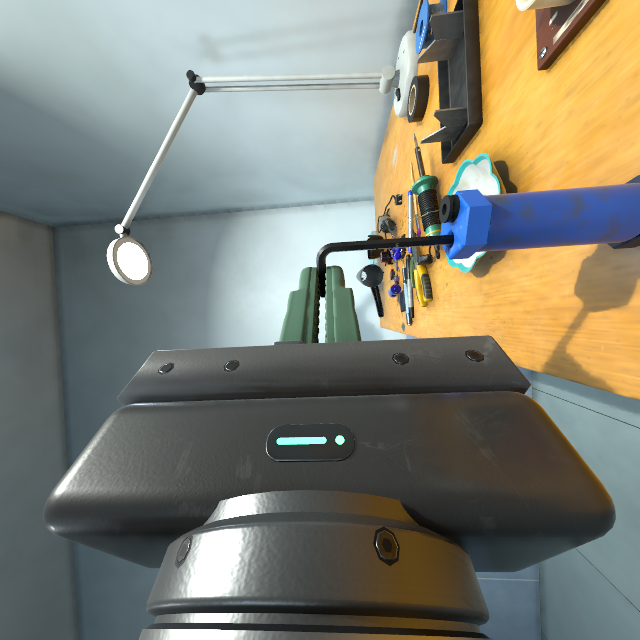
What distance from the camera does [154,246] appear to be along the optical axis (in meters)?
1.33

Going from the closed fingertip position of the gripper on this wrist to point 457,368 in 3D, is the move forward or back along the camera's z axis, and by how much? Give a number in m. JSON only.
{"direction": "back", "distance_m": 0.095}

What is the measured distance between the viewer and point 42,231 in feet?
4.36

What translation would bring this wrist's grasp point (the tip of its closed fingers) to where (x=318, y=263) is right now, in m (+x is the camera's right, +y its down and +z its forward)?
(-0.003, -0.008, -0.012)

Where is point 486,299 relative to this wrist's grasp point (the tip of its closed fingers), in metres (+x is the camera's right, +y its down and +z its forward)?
(0.185, 0.003, 0.112)

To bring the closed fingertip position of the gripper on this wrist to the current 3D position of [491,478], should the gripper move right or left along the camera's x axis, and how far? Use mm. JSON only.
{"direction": "right", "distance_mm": 30}

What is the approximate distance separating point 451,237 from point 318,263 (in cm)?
7.7

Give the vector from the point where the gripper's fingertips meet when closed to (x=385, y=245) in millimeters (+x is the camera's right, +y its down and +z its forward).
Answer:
(36, -17, -20)

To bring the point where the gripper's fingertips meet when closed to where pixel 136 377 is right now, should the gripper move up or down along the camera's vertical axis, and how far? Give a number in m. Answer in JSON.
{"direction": "down", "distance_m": 0.044}

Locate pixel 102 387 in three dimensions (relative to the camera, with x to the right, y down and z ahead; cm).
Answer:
(-121.8, 37.8, 136.9)

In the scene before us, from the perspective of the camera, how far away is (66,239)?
1371 mm

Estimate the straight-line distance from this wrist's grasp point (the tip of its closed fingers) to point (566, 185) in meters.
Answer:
0.19

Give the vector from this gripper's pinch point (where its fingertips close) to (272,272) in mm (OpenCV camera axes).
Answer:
(-251, -223, 1120)

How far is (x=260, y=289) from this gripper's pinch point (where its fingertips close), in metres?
1.18

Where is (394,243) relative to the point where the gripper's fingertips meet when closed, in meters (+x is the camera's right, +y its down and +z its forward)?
(0.041, -0.018, -0.021)

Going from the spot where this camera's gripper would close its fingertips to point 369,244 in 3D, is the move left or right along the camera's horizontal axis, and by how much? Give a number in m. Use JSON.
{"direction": "right", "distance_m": 0.027}

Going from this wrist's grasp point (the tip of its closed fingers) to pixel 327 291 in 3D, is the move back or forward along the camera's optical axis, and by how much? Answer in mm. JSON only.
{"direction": "back", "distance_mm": 32}

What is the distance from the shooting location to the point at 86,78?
56.8cm
